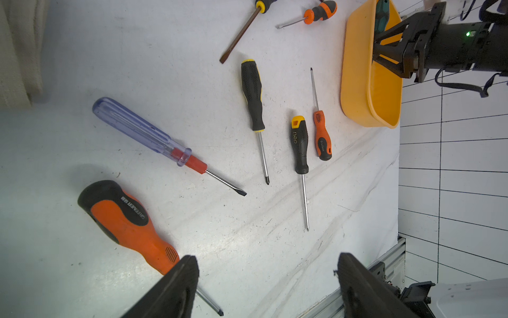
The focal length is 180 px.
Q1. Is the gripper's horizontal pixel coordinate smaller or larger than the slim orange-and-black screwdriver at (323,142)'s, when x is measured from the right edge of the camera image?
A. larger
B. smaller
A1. A.

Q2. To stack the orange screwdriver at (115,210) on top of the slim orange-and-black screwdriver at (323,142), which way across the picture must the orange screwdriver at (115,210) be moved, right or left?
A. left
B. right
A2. B.

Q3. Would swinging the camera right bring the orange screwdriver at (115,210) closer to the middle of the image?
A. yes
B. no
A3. B.

